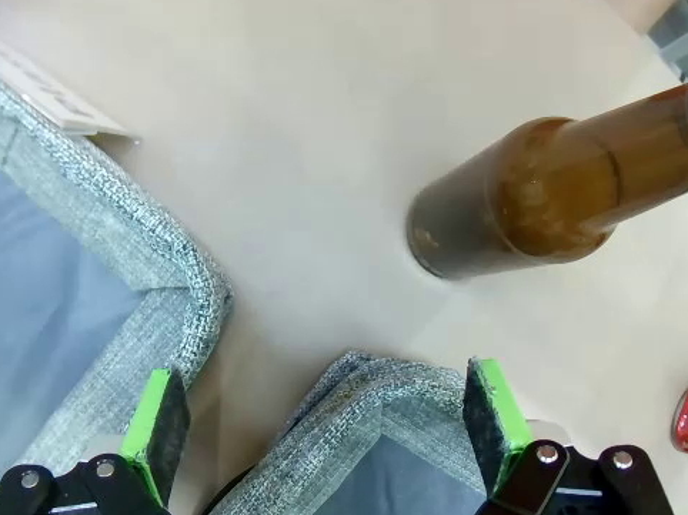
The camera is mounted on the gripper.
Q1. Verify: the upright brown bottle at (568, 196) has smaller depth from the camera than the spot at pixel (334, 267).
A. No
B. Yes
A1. B.

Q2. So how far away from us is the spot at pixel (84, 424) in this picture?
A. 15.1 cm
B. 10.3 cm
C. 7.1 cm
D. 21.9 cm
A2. D.

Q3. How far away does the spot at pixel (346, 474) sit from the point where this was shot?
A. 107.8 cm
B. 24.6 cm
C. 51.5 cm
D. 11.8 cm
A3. B.

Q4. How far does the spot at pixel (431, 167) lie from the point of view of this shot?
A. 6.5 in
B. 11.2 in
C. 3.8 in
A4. B.

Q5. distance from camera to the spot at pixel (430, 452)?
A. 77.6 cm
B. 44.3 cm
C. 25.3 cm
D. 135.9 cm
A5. C.

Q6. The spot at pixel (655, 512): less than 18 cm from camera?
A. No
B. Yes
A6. B.

